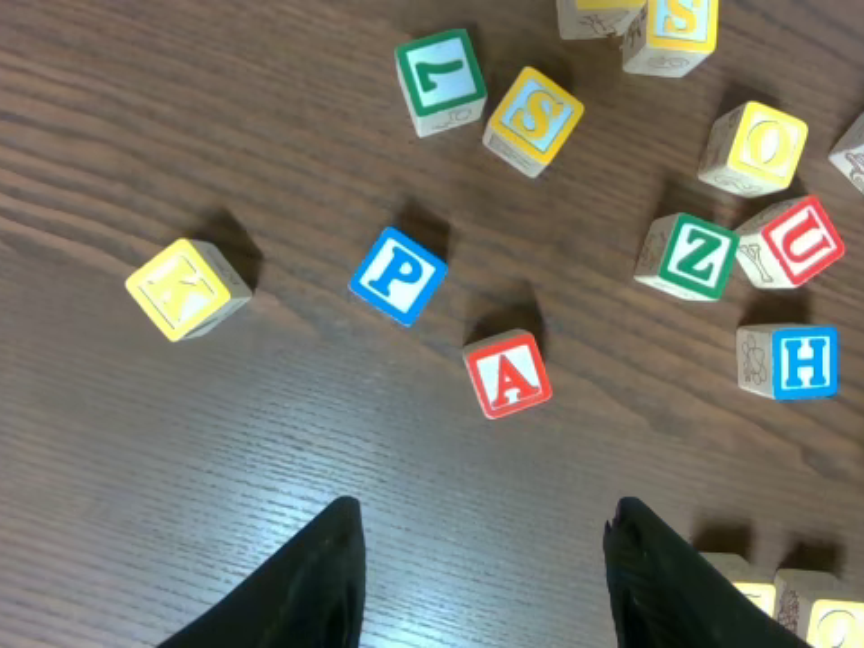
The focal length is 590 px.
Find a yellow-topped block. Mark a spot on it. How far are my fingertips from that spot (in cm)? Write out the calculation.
Where the fingertips would meet: pixel (475, 531), depth ≈ 9.5 cm
Yellow-topped block: pixel (186, 287), depth ≈ 22.8 cm
Ahead = object depth − fingertip depth = 22.8 − 9.5 = 13.3 cm
Right of the fingertips ≈ -11.4 cm
Down from the fingertips ≈ -4.9 cm
Total distance = √(ahead² + right² + down²) = √(13.3² + (-11.4)² + (-4.9)²) = 18.2 cm
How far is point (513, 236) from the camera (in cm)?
26.9
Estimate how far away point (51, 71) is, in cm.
24.8
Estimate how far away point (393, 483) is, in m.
0.27
